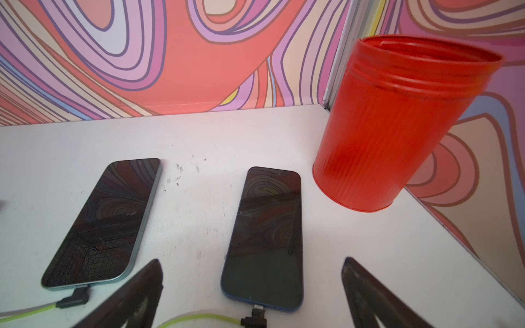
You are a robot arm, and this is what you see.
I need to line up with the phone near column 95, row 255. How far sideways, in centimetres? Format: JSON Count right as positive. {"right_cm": -14.7}
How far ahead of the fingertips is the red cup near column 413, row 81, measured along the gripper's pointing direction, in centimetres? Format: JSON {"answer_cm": 8.6}
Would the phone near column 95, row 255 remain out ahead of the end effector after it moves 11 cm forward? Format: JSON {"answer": false}
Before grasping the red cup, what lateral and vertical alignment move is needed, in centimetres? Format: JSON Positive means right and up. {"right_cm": 11.7, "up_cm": 7.8}
